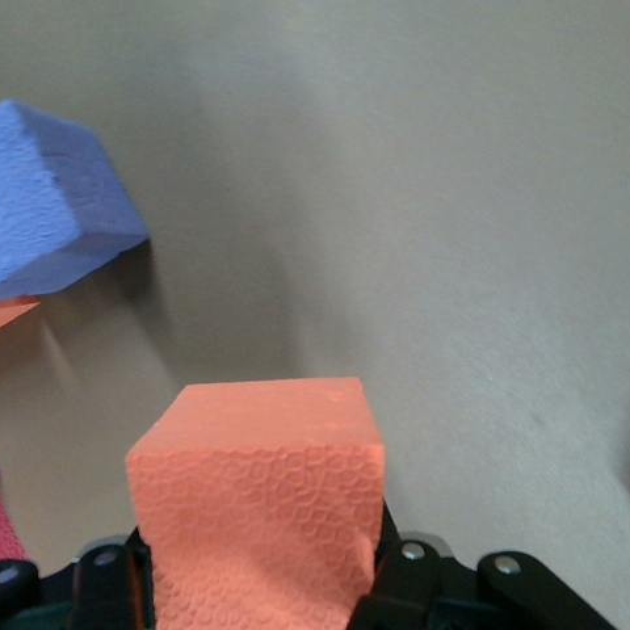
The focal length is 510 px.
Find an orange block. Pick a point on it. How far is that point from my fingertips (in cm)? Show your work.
Where the fingertips would meet: at (272, 502), depth ≈ 16.4 cm
Orange block: at (257, 478), depth ≈ 11.3 cm
Forward = object depth − fingertip depth = 11.3 − 16.4 = -5.1 cm
Right of the fingertips ≈ 0.0 cm
Down from the fingertips ≈ -2.4 cm
Straight-line distance = √(forward² + right² + down²) = √((-5.1)² + 0.0² + (-2.4)²) = 5.6 cm
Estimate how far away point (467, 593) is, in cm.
10.5
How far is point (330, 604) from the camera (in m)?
0.12
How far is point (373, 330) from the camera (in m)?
0.24
